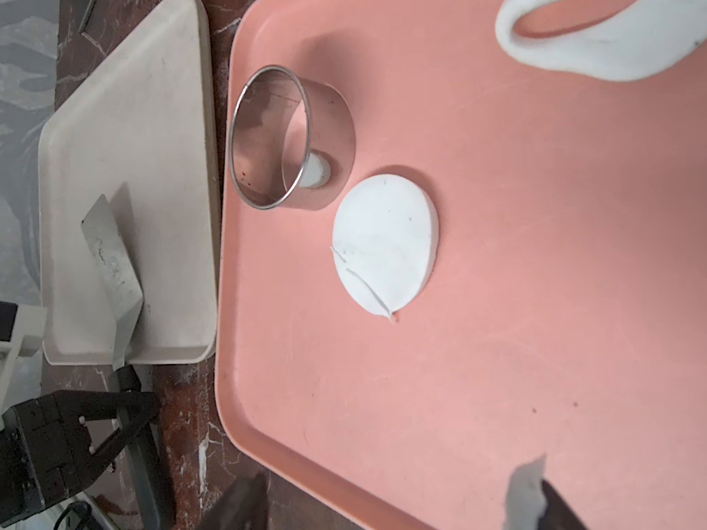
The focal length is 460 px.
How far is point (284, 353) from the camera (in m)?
0.29
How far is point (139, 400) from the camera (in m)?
0.38
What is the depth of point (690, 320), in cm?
15.4
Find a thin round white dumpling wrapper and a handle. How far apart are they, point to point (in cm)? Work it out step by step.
Thin round white dumpling wrapper: pixel (385, 222), depth: about 22.9 cm
Handle: pixel (153, 490), depth: about 36.8 cm
Difference in the image plane: about 27.1 cm
Depth difference = 36.8 - 22.9 = 13.9 cm
Straight-line distance = sqrt(difference in the image plane^2 + depth difference^2) = sqrt(27.1^2 + 13.9^2) = 30.5 cm
